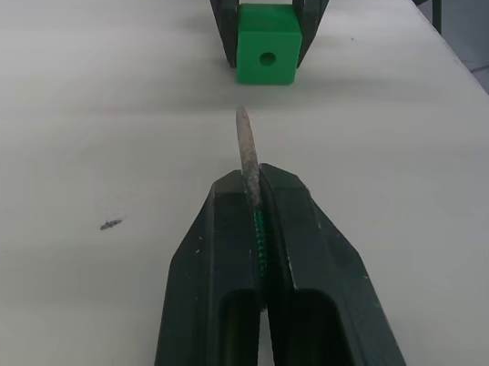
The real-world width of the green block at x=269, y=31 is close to 3 centimeters.
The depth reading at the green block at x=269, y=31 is 16 centimeters.
